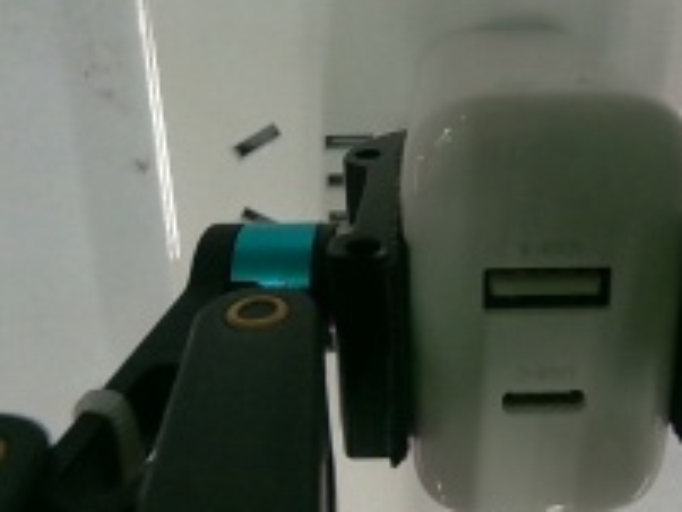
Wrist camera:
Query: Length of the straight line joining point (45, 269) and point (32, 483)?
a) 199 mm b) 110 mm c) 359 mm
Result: b)
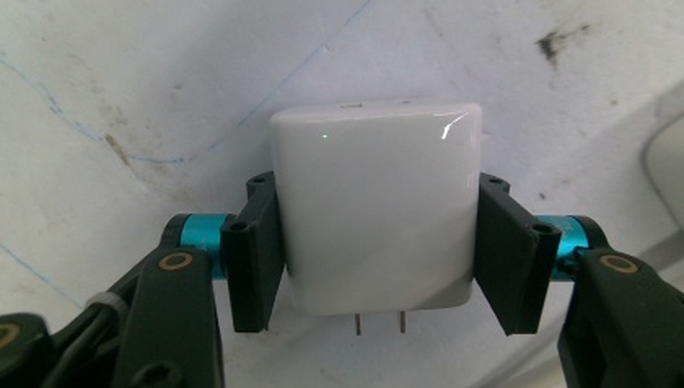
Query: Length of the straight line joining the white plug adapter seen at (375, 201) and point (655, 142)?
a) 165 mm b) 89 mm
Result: b)
